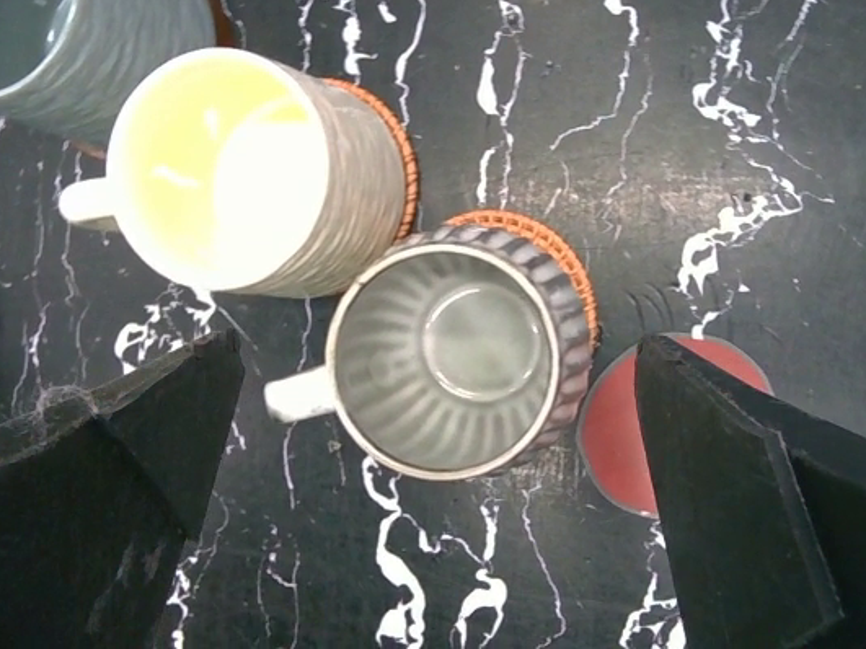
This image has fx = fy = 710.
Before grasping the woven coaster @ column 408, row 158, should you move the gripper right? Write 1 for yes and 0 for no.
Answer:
0
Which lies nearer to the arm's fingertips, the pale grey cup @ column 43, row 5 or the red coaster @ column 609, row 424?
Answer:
red coaster
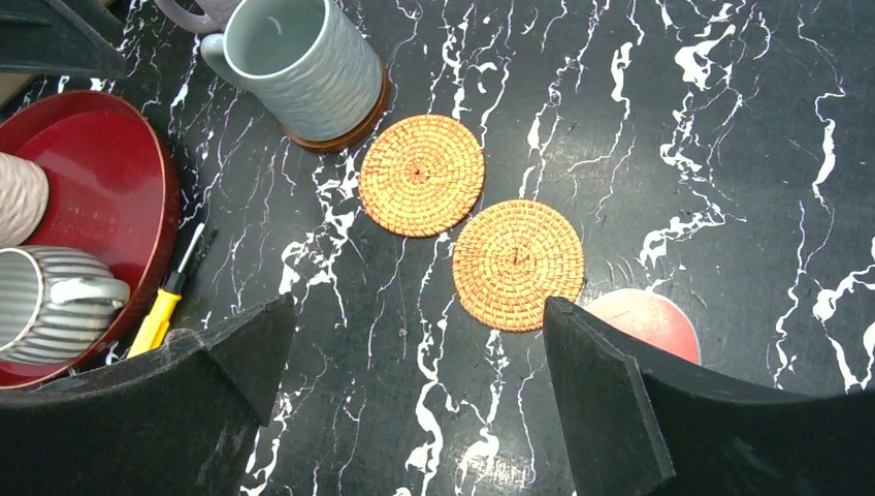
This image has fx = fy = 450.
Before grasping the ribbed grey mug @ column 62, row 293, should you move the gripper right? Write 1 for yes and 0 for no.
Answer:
0
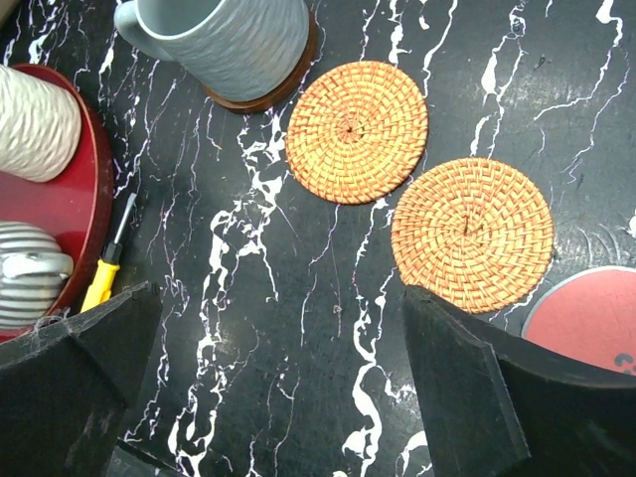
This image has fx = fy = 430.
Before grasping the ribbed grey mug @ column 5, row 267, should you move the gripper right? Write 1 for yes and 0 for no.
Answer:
0
